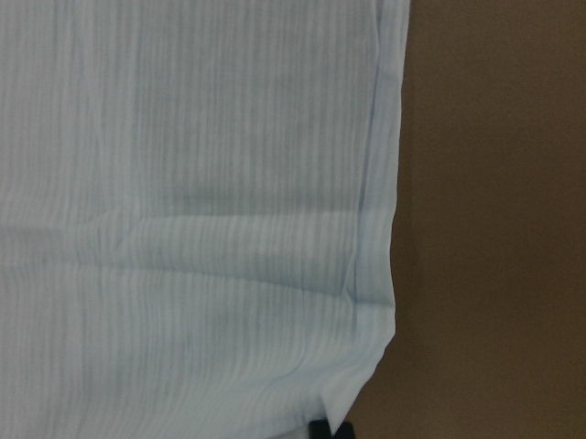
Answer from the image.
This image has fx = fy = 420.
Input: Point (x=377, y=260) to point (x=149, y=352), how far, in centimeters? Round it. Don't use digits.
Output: Twelve centimetres
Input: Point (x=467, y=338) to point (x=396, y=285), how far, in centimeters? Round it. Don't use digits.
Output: Four centimetres
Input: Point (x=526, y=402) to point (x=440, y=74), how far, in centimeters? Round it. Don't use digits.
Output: Sixteen centimetres
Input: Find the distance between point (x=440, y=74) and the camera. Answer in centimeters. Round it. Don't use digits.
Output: Nineteen centimetres
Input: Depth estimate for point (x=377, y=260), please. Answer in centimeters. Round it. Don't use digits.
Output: Twenty centimetres
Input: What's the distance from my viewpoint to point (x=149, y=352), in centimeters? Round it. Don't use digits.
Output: Twenty-two centimetres
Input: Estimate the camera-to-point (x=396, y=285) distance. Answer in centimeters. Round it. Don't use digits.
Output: Twenty centimetres
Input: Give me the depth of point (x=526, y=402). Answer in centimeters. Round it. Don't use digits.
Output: Nineteen centimetres
